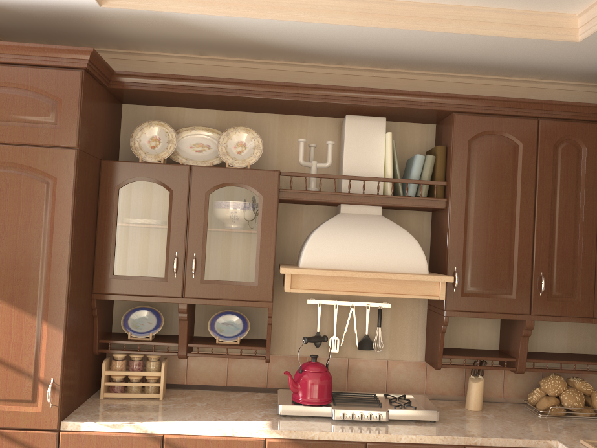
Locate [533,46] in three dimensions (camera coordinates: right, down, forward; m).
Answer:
(1.03, -0.77, 2.50)

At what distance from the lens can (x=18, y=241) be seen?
2.27m

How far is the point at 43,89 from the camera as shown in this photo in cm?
229

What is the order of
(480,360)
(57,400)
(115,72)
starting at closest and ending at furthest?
(57,400)
(115,72)
(480,360)

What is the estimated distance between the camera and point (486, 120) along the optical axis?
267 cm

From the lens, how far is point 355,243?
2.59 meters

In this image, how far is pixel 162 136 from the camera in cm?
273

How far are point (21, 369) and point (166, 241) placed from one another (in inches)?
30.4

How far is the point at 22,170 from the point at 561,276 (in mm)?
2397

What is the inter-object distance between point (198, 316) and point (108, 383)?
1.71 ft

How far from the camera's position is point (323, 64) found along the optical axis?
2.91 m

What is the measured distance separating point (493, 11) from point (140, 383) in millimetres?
2240

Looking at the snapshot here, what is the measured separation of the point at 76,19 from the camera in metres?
2.49

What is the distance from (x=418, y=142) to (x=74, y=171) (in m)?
1.67

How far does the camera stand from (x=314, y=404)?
2.46 m

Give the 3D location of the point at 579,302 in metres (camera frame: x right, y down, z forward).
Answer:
(1.31, 0.36, 2.67)

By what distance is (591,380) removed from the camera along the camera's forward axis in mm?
2952

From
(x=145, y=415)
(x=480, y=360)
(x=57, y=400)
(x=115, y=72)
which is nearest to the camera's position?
(x=57, y=400)

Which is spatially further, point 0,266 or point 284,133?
point 284,133

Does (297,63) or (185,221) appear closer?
(185,221)

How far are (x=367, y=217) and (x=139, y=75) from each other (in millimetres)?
1224

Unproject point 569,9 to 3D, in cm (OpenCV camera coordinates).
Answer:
(111, -88, 234)

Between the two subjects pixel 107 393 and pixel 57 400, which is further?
pixel 107 393
